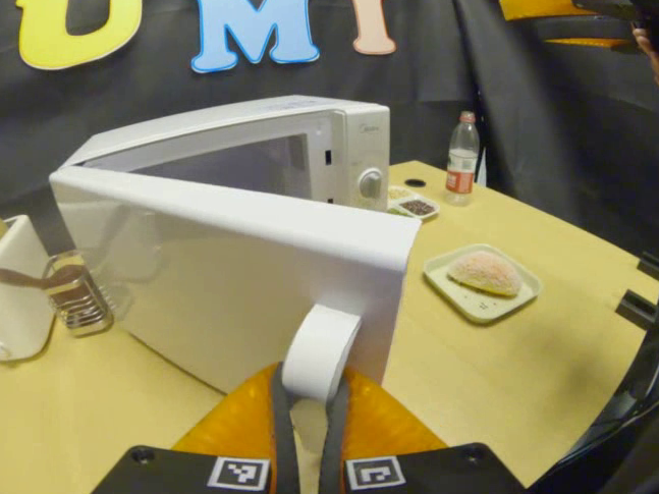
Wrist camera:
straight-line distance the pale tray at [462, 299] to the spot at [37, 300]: 65.8 centimetres.
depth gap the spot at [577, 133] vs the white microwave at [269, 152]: 35.1 centimetres.
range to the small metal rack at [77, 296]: 35.8 centimetres.
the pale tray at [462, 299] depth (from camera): 45.5 centimetres.
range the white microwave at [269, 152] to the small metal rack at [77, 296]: 39.8 centimetres.
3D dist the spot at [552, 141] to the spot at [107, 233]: 123.6 centimetres.
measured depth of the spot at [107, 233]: 20.7 centimetres.
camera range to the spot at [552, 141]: 88.3 centimetres.
